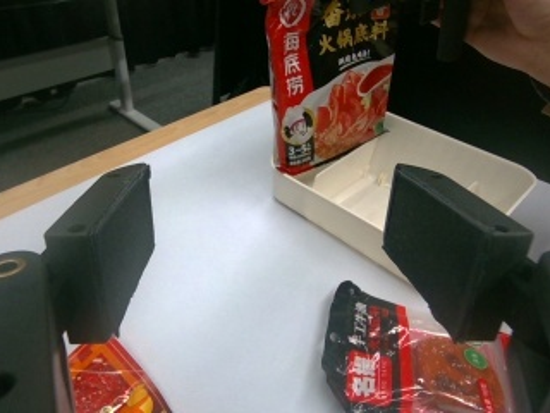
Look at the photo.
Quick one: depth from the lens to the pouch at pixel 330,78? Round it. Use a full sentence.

In this image, the depth of the pouch at pixel 330,78 is roughly 15 in.

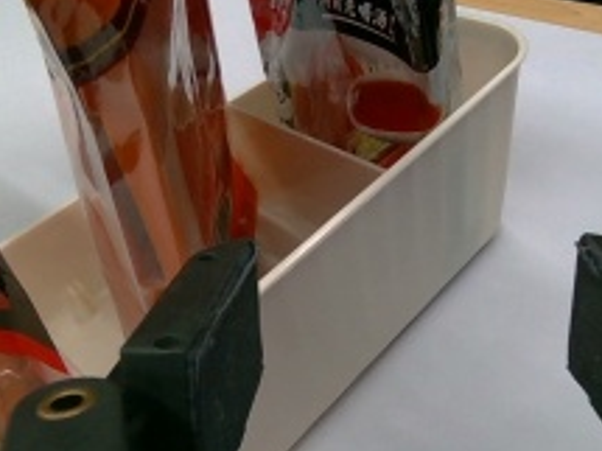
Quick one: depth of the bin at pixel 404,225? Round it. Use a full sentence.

In this image, the depth of the bin at pixel 404,225 is roughly 8 in.

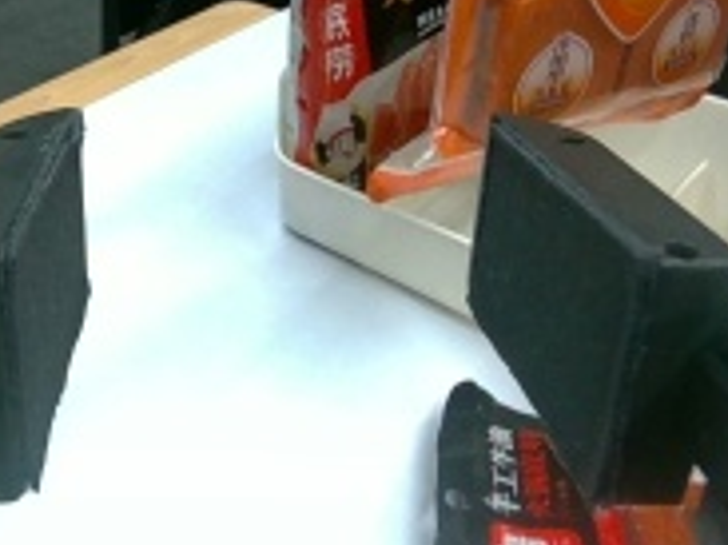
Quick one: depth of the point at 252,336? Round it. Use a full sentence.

In this image, the depth of the point at 252,336 is roughly 16 in.

